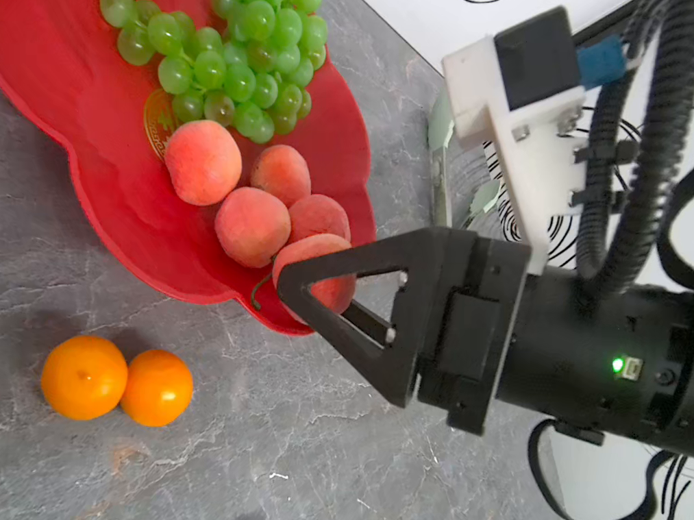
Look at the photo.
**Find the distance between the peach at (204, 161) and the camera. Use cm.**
24.0

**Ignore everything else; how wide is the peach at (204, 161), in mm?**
38

